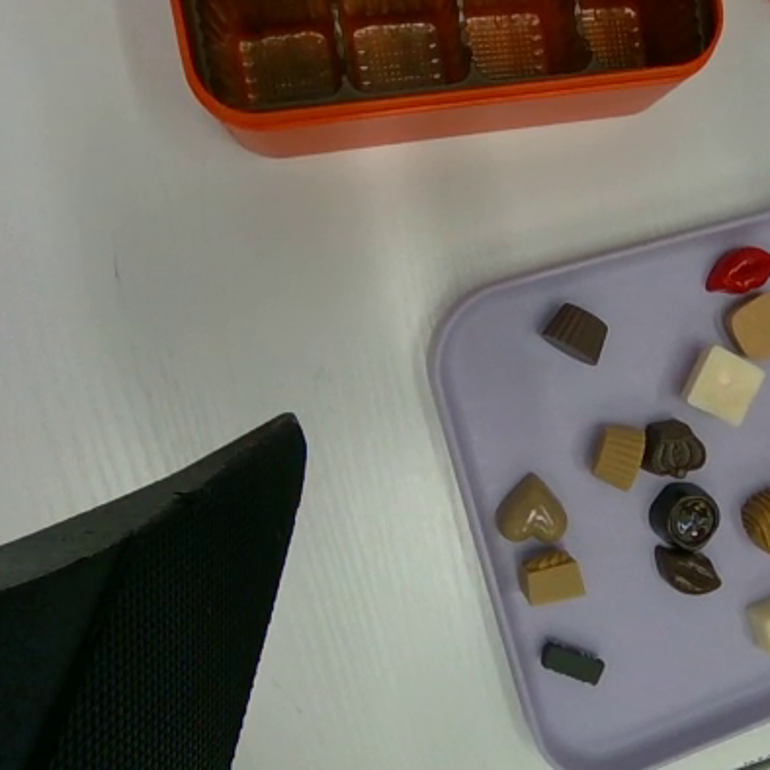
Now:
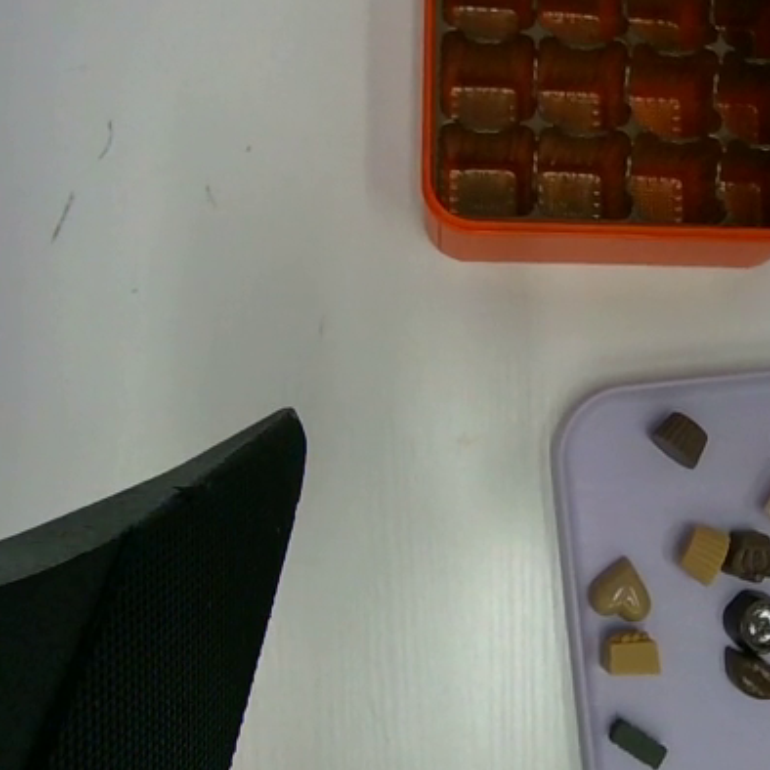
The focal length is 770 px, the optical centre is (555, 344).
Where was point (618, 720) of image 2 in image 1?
[548, 643]
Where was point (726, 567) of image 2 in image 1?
[645, 466]
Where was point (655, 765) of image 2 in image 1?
[594, 680]
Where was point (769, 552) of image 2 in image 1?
[690, 443]
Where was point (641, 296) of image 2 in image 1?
[508, 168]
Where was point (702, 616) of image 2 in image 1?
[625, 521]
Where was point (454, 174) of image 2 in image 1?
[244, 47]
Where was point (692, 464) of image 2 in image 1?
[593, 359]
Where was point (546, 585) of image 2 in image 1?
[446, 519]
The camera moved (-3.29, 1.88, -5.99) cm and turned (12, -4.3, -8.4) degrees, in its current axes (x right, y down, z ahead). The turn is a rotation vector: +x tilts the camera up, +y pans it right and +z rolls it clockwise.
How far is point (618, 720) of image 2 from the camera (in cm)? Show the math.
In image 1: (548, 643)
Lens distortion: small
With the camera's turn undone = (548, 643) rotated by (-12, 4.3, 8.4) degrees = (547, 847)
Shift in y = 847 - 720 = 127 px
Pixels from centre = 847 - 344 = 503 px
Depth = (focal length × move down - pixels from centre × move ahead) / shift = (770 × 1.88 - 503 × (-5.99)) / 127 = (1447.6 - (-3012.97)) / 127 = 4460.57 / 127 = 35.1 cm
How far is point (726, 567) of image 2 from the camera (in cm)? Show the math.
In image 1: (645, 466)
Lens distortion: small
With the camera's turn undone = (645, 466) rotated by (-12, 4.3, 8.4) degrees = (679, 659)
Shift in y = 659 - 567 = 92 px
Pixels from centre = 659 - 344 = 315 px
Depth = (focal length × move down - pixels from centre × move ahead) / shift = (770 × 1.88 - 315 × (-5.99)) / 92 = (1447.6 - (-1886.85)) / 92 = 3334.45 / 92 = 36.2 cm
